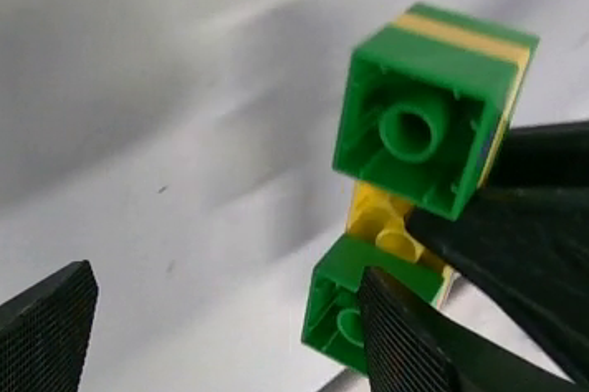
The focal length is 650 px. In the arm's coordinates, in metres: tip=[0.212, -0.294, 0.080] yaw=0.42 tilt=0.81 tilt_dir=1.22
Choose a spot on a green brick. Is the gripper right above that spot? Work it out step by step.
Green brick: pixel (426, 101)
Where the gripper would land: (94, 191)
Error right in the image ≈ 0.032 m
Error up in the image ≈ 0.042 m
Image right, in the arm's axes = (cos(yaw), sin(yaw)) = (cos(0.42), sin(0.42)) = (0.913, 0.408)
Image up, in the arm's axes = (-sin(yaw), cos(yaw)) = (-0.408, 0.913)
Move = error right · image right + error up · image up = 0.032 · (0.913, 0.408) + 0.042 · (-0.408, 0.913) = (0.012, 0.051) m
Goal = tip + move = (0.212, -0.294) + (0.012, 0.051) = (0.224, -0.243) m
Distance to move = √(0.012² + 0.051²) = 0.052 m
Lined up (within 0.02 m)? 0.052 ≥ 0.02, so no
